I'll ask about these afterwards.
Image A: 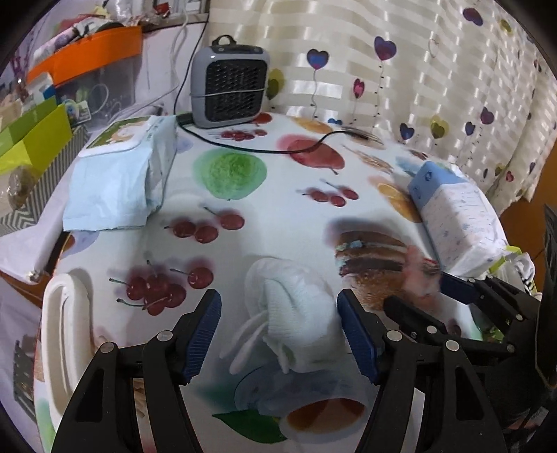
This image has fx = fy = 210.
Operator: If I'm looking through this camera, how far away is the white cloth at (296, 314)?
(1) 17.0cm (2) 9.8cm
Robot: 2
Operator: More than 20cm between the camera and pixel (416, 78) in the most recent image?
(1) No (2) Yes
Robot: 2
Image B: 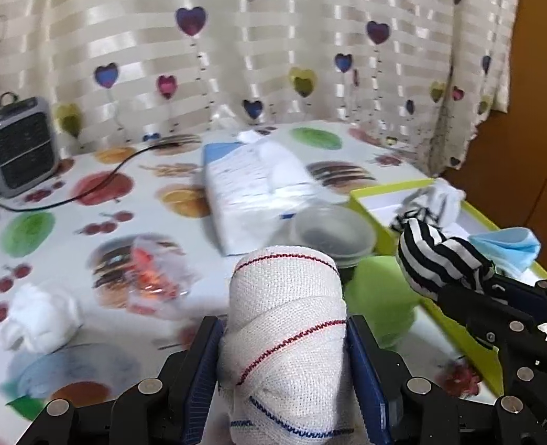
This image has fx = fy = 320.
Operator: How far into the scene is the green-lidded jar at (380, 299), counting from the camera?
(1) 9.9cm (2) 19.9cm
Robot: 2
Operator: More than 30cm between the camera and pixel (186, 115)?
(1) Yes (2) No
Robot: 1
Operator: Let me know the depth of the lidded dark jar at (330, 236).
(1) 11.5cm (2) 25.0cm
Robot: 2
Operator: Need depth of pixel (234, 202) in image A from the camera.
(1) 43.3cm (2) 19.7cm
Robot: 2
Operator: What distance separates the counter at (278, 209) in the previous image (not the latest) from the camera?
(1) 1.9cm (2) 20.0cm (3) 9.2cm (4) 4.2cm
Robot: 2
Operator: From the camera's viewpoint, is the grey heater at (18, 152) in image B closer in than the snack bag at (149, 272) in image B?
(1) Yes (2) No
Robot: 2
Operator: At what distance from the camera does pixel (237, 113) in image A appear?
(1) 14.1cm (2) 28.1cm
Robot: 2
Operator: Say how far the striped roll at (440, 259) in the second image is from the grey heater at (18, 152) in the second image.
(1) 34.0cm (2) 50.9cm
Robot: 2
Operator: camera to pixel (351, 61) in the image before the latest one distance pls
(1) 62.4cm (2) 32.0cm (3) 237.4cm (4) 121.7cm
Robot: 2
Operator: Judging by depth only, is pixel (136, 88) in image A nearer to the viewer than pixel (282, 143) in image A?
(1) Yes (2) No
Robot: 2
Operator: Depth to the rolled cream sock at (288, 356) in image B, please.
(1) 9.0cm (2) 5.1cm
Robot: 1
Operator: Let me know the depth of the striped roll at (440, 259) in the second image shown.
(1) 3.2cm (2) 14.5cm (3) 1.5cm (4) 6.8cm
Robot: 2
